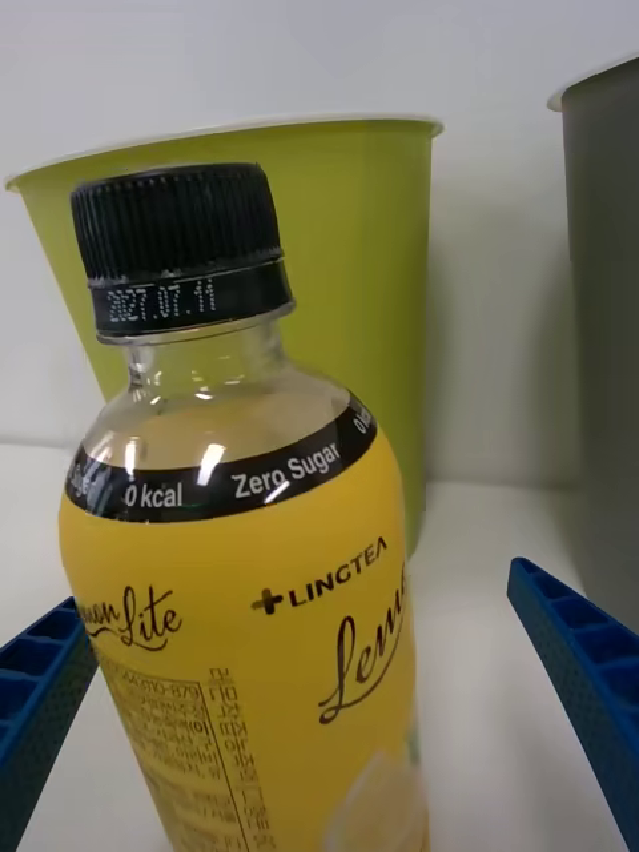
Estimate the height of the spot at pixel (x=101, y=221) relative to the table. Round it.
8 inches
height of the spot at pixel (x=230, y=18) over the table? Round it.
12 inches
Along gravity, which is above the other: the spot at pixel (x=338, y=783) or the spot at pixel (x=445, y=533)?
The spot at pixel (x=338, y=783)
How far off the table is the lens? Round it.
8 inches
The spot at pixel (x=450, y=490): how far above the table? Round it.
0 inches
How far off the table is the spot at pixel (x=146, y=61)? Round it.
12 inches
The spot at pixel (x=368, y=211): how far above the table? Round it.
8 inches
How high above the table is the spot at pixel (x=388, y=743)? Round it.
4 inches
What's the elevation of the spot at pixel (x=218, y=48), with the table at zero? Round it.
12 inches
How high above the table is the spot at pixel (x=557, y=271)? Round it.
6 inches
